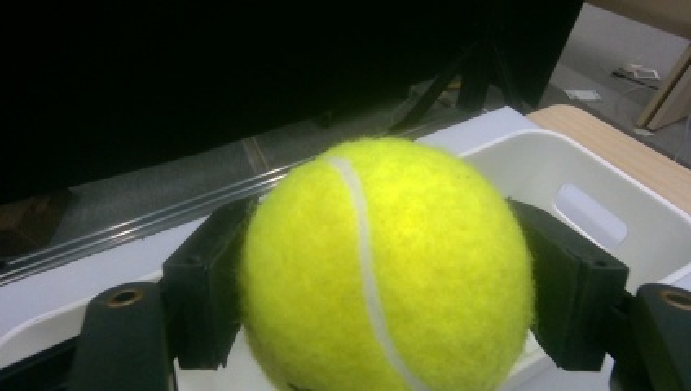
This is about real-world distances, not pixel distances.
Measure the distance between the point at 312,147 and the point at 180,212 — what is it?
0.519 meters

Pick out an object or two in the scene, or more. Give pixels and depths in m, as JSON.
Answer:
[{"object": "tennis ball", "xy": [383, 269], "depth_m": 0.062}, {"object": "white bin", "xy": [595, 175], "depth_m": 0.185}]

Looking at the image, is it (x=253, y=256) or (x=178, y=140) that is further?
(x=178, y=140)

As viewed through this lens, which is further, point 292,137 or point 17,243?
point 292,137

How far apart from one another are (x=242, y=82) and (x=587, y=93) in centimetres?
153.4

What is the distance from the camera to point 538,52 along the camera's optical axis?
1181 mm

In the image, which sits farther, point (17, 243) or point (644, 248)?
point (17, 243)

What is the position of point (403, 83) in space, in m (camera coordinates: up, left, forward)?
(0.419, -0.220, 1.331)

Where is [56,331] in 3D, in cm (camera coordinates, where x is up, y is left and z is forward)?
(-5.4, 11.4, 13.9)

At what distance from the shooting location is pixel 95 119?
92.4cm

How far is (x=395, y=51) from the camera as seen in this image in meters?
1.185

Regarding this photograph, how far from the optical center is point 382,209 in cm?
6.4

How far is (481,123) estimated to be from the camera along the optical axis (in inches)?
14.17

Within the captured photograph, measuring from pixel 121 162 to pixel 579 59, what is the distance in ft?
7.007

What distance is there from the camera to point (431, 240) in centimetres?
6.4

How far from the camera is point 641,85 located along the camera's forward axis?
1638mm

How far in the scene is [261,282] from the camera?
7.0 cm

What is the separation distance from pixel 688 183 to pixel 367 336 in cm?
41.5
